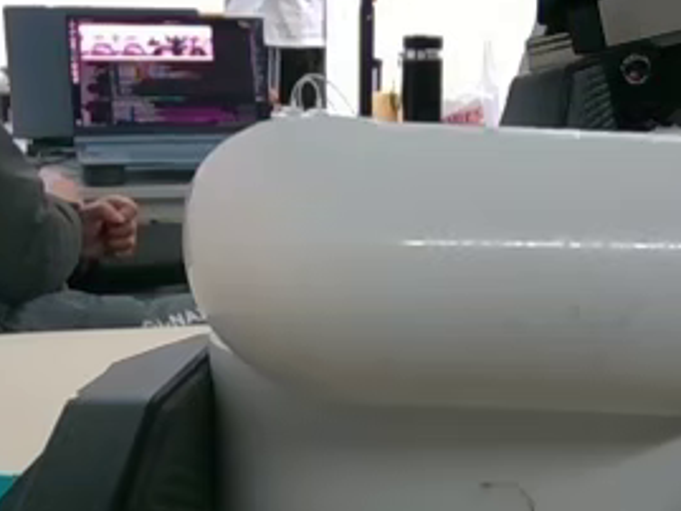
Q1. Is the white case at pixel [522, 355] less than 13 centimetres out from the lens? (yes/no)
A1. Yes.

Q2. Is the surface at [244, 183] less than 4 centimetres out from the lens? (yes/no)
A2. No.

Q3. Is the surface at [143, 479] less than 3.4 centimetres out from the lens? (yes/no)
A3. No.

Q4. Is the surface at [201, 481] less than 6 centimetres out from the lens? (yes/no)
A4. No.

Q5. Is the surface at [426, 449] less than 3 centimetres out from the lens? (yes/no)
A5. No.

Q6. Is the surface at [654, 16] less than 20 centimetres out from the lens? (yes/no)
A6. Yes.

